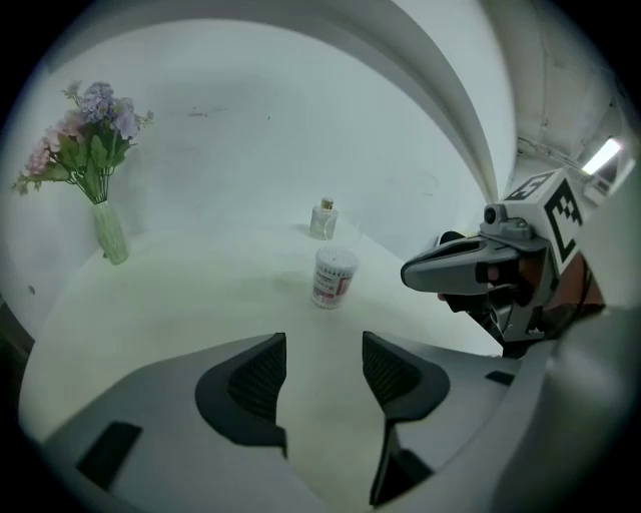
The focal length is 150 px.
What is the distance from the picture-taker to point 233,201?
36.3 cm

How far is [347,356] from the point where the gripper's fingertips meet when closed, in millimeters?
84

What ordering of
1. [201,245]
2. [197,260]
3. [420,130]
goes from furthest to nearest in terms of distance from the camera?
[420,130]
[201,245]
[197,260]

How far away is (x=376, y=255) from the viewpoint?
0.38 metres

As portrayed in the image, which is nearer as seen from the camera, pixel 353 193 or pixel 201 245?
pixel 201 245

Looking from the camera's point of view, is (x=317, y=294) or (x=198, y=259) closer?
(x=317, y=294)

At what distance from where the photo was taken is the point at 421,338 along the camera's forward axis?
193 mm

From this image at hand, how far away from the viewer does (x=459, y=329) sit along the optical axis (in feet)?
0.69

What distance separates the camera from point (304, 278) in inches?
10.33

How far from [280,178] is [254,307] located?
355 millimetres

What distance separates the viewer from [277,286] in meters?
0.23

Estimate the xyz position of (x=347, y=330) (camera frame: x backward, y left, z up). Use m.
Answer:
(-0.191, -0.031, -0.096)

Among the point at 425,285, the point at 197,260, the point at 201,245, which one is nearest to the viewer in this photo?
the point at 425,285

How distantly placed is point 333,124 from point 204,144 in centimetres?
35.1

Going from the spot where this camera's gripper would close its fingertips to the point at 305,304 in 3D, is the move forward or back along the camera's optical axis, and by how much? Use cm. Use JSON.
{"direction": "forward", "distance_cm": 10.5}

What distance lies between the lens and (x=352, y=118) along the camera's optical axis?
37.2 cm

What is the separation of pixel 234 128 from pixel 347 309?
0.47 metres

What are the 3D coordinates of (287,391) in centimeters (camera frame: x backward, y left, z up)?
(-11.9, 3.5, -13.1)

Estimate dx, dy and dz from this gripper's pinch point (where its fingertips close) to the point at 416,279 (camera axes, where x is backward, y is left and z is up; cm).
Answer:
(-0.9, -7.1, 3.5)

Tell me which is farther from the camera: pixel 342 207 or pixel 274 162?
pixel 342 207

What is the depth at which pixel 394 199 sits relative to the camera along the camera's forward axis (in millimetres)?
647

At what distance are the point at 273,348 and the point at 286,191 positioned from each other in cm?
42.9

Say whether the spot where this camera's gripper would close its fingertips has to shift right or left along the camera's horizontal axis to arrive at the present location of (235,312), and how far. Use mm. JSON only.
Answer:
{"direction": "left", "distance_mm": 125}

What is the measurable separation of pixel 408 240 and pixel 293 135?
2.843 ft

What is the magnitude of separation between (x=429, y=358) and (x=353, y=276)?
138 mm

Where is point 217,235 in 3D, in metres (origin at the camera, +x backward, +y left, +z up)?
(-0.316, 0.252, 0.053)

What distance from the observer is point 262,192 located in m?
0.39
